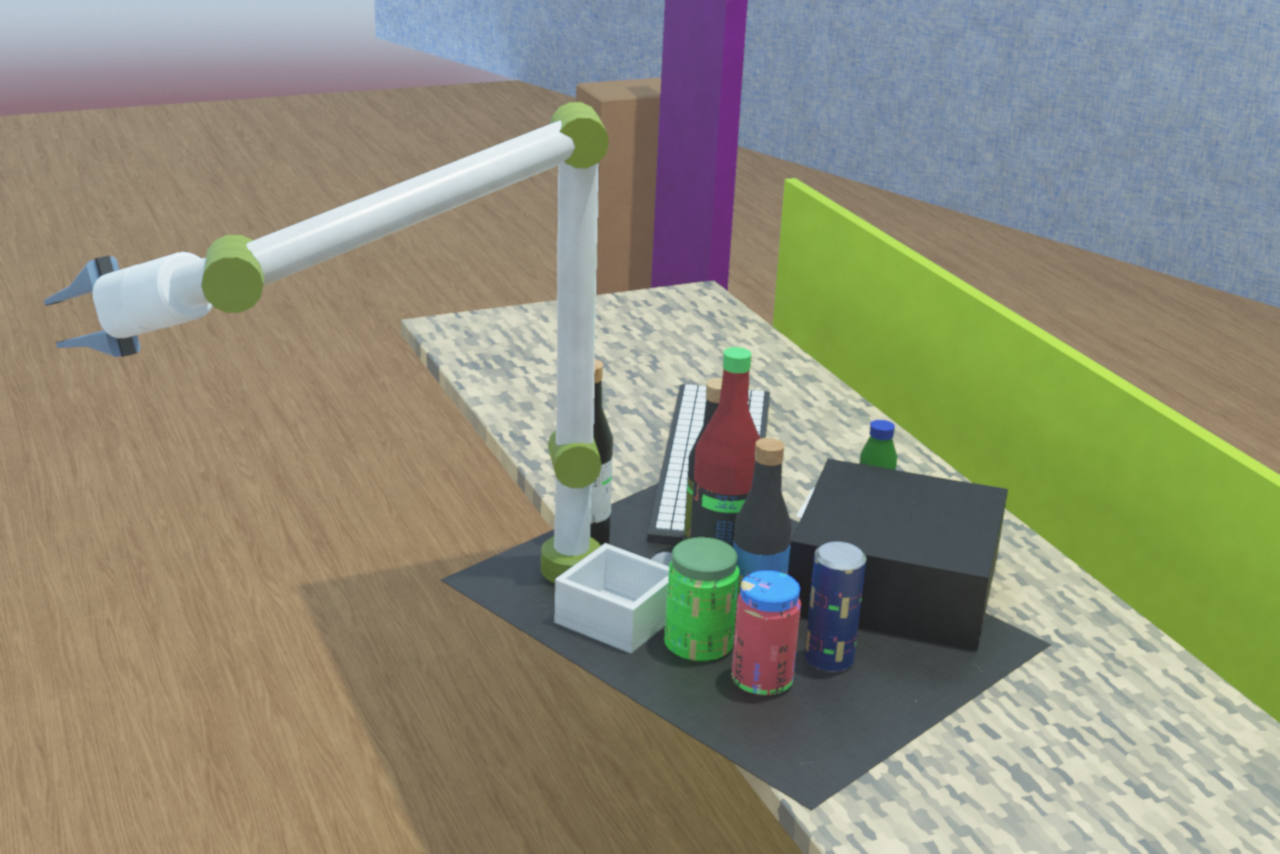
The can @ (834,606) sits 1.71 meters from the camera.
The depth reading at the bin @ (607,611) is 1.76 meters.
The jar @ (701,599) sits 1.72 meters from the camera.
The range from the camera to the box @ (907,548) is 1.80 meters.
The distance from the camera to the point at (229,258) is 1.43 meters.
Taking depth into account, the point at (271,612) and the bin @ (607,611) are 1.36 meters apart.
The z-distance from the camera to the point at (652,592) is 1.77 meters.
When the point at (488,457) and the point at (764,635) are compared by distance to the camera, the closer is the point at (764,635).
